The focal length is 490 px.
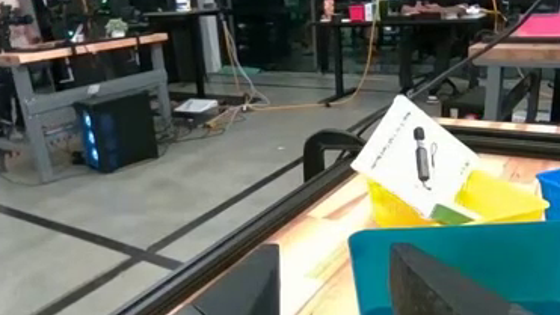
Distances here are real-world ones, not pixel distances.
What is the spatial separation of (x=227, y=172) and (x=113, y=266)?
1.124m

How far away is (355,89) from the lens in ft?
14.949

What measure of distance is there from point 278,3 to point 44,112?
2560mm

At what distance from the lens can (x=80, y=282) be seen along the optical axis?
6.470ft

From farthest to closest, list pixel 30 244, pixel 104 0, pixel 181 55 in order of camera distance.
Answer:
1. pixel 181 55
2. pixel 104 0
3. pixel 30 244

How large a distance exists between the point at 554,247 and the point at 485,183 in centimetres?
13.9

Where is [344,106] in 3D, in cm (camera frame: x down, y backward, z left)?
(-43.8, -424.0, -56.4)

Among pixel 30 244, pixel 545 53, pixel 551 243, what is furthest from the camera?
pixel 30 244

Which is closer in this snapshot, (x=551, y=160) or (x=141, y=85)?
(x=551, y=160)

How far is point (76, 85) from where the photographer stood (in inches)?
129.31

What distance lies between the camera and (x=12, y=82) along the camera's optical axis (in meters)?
3.208

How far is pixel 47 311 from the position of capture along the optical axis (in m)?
1.792

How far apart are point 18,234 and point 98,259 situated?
62.7cm

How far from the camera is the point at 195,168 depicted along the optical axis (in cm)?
322.2

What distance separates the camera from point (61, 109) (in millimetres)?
3200

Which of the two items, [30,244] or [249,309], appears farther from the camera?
[30,244]

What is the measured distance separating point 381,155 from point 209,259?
0.196m

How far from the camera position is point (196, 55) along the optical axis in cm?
439.5

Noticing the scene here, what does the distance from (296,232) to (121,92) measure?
9.951 ft

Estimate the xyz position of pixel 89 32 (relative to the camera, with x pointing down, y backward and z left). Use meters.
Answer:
(-0.751, -3.011, 1.143)

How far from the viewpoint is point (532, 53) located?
5.091ft

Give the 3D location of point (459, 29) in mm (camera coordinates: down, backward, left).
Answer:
(-859, -3282, -1209)

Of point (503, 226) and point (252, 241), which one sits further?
point (252, 241)
